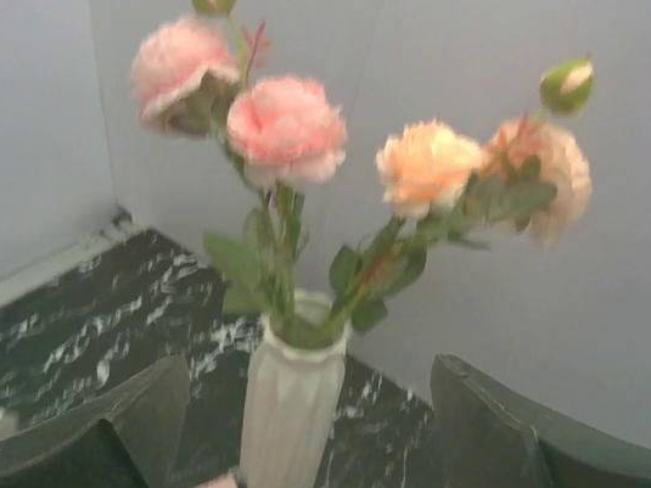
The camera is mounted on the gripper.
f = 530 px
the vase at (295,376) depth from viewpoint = 40.2 centimeters.
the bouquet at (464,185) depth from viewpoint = 31.5 centimeters.
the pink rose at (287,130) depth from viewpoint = 30.5 centimeters.
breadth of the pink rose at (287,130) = 7.2 centimeters.
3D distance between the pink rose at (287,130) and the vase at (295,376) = 18.4 centimeters.
